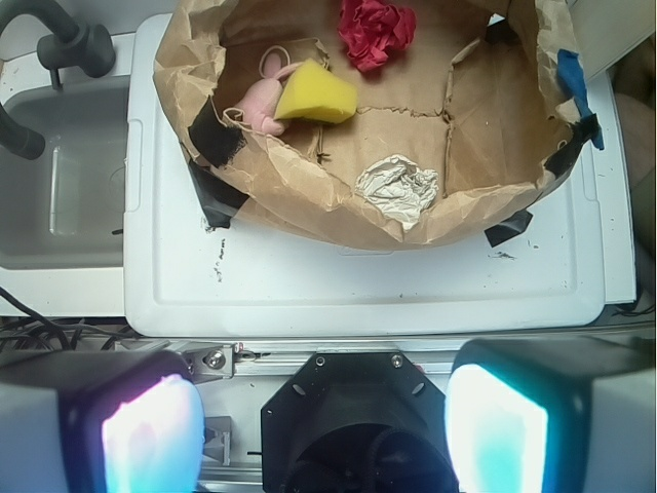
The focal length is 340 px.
[request] What's the distance from my viewpoint to the white paper at x=399, y=187? Reply in plain English.
[reply] About 23.6 cm from the camera.
[request] Locate a sponge and estimate the distance from the camera (cm).
[reply] x=316, y=91, 23.7 cm
[request] From where this photo was taken, how far away is the spot at x=442, y=125? Reply in plain English.
[reply] 27.4 cm, roughly.
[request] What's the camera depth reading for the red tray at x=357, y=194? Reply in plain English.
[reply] There isn't a red tray in this view.
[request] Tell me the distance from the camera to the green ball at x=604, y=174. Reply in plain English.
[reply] I'd need a view that shows the green ball, and this one doesn't.
